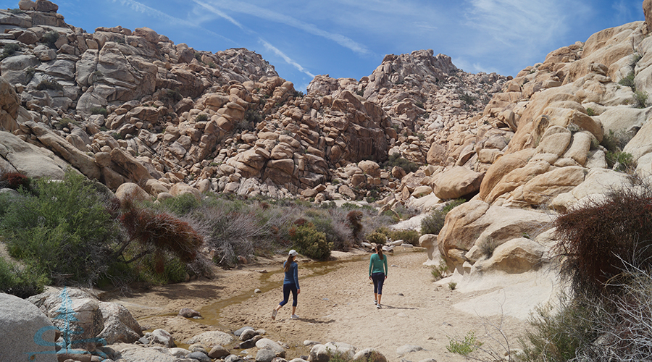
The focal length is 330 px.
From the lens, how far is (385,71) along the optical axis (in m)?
73.2

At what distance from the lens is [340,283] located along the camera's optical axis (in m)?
12.2

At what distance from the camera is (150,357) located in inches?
176

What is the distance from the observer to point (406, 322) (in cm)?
688

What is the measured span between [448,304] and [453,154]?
29.3 metres

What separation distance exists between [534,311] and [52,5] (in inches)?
2898

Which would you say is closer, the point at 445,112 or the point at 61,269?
the point at 61,269

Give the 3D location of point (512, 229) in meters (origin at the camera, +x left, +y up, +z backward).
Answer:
(-4.99, -1.31, -8.72)

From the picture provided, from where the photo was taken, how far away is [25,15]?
162 feet

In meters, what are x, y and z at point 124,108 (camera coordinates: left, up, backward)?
(27.72, 10.04, -44.91)

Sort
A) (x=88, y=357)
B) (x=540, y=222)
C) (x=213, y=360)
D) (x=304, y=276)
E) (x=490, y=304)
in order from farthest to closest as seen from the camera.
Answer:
1. (x=304, y=276)
2. (x=540, y=222)
3. (x=490, y=304)
4. (x=213, y=360)
5. (x=88, y=357)

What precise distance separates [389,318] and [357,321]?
0.72 metres

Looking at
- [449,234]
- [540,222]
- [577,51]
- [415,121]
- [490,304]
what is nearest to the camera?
[490,304]

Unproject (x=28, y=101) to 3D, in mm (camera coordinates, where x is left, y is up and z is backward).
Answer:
(30621, 8168, -33531)

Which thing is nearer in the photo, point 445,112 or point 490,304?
point 490,304

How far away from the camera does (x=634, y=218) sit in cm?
418

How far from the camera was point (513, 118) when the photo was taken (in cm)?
2484

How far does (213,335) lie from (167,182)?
2161 centimetres

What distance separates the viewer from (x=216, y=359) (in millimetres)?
5375

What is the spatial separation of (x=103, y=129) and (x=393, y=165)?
40.5 m

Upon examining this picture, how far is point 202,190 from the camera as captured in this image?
1439 inches

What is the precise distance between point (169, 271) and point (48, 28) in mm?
59674

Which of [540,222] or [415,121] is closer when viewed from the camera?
[540,222]
